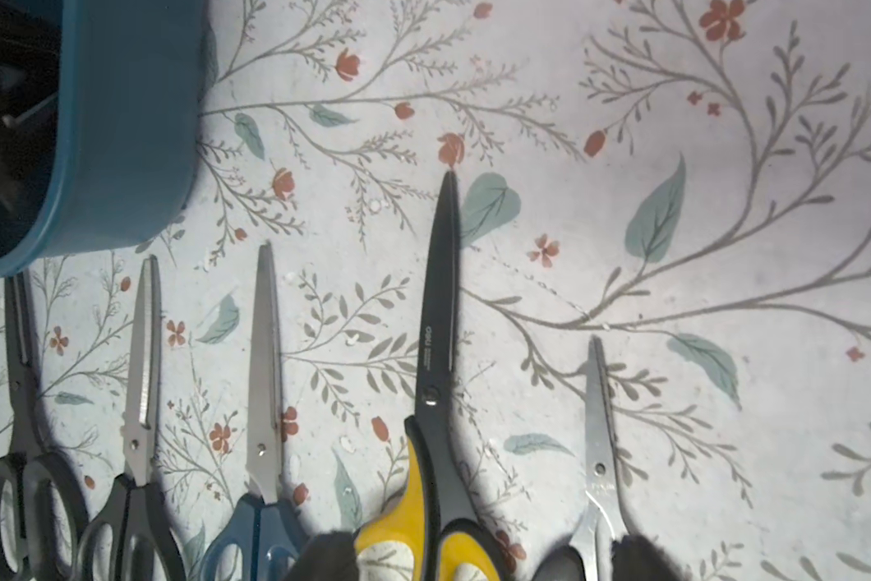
**If the photo were rotated 180 degrees, would the dark blue scissors @ x=267, y=537 be to the left or right of the yellow-and-black scissors @ x=431, y=520?**
Right

**If I push the dark blue scissors @ x=267, y=537 from its left side, will it move away from the centre or toward the centre of the photo?**
Toward the centre

